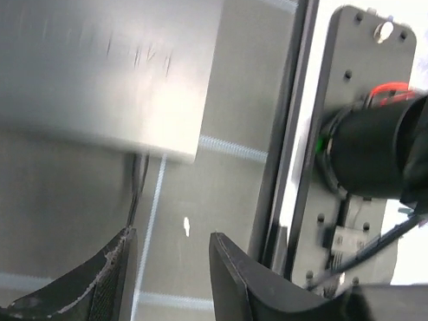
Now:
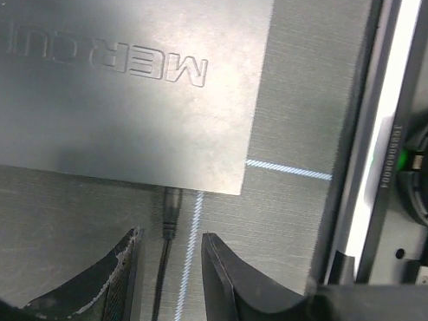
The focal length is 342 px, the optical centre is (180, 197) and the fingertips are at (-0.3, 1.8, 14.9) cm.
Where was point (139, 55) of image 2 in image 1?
[117, 42]
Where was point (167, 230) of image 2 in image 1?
[135, 192]
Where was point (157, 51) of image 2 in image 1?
[131, 41]
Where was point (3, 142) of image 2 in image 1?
[1, 103]
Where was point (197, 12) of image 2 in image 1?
[163, 13]
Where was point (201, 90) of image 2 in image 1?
[165, 74]
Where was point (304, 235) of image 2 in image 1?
[247, 202]
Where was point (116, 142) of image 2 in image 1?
[97, 110]
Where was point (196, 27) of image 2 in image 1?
[162, 24]
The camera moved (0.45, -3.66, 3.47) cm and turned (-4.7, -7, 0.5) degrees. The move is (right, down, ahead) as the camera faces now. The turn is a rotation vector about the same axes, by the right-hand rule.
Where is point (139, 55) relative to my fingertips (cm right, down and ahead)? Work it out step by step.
Match in image 1: (117, 42)
Lens distortion: small
Without the rotation = (117, 42) rotated by (4.7, 7, -0.5) degrees = (156, 10)
Parallax in y = 10 - 55 = -45 px
Pixels from centre = 10 - 197 = -187 px
Depth = (focal length * move down - pixels from centre * move ahead) / parallax = (342 * (-3.66) - (-187) * 3.47) / (-45) = (-1251.72 - (-648.89)) / (-45) = -602.83 / (-45) = 13.4 cm
Right of the camera = (x - centre x) * depth / focal length = (139 - 180) * 13.4 / 342 = -1.6 cm
Down from the camera = (y - centre y) * depth / focal length = (55 - 197) * 13.4 / 342 = -5.6 cm
Offset = (right, down, depth) - fingertips = (-1.6, -5.6, 13.4) - (-0.3, 1.8, 14.9) = (-1.3, -7.4, -1.5) cm
Would closing now pinch that exact spot? no
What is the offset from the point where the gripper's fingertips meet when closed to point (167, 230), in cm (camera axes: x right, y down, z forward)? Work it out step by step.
Match in image 1: (135, 192)
Lens distortion: small
Without the rotation = (135, 192) rotated by (4.7, 7, -0.5) degrees = (177, 164)
Parallax in y = 164 - 230 = -66 px
Pixels from centre = 164 - 197 = -33 px
Depth = (focal length * move down - pixels from centre * move ahead) / parallax = (342 * (-3.66) - (-33) * 3.47) / (-66) = (-1251.72 - (-114.51)) / (-66) = -1137.21 / (-66) = 17.2 cm
Right of the camera = (x - centre x) * depth / focal length = (167 - 180) * 17.2 / 342 = -0.7 cm
Down from the camera = (y - centre y) * depth / focal length = (230 - 197) * 17.2 / 342 = 1.7 cm
Offset = (right, down, depth) - fingertips = (-0.7, 1.7, 17.2) - (-0.3, 1.8, 14.9) = (-0.4, -0.1, 2.3) cm
Would closing now pinch that exact spot? no
